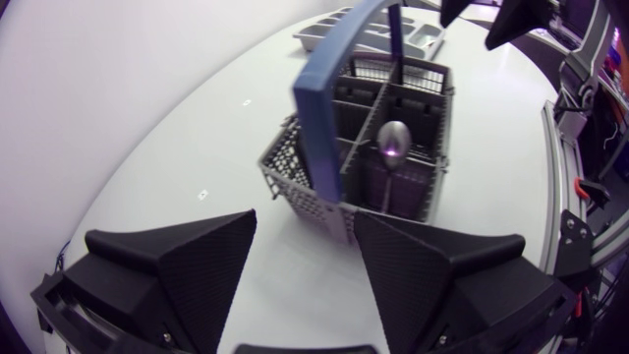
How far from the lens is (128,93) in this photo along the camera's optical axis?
17.82 inches

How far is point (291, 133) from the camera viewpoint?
238 mm

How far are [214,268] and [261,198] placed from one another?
25.7cm

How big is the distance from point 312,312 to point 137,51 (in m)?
0.693

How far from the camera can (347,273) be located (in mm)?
226

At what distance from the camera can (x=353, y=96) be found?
0.279 m

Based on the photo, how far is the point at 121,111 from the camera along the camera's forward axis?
0.454 meters

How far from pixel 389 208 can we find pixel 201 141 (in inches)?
15.15

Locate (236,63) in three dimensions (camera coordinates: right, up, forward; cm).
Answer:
(-22.2, 31.2, 64.6)

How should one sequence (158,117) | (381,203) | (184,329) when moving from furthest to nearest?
(158,117) → (381,203) → (184,329)

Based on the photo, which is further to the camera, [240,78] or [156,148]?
[240,78]

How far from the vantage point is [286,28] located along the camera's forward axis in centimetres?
76.1

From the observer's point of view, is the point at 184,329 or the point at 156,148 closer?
the point at 184,329

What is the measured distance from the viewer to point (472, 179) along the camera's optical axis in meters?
0.248

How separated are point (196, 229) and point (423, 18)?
2.989 feet

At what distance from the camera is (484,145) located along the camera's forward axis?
273mm

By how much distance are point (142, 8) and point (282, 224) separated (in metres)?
0.649

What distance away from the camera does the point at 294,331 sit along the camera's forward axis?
195 mm

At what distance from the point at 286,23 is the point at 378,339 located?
38.95 inches

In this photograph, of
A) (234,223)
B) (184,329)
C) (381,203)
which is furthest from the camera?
(381,203)

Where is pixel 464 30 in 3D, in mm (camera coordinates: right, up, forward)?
(546, 444, 521)

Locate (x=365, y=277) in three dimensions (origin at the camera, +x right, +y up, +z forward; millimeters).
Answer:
(67, -131, 218)

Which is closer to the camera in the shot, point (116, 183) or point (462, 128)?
point (462, 128)
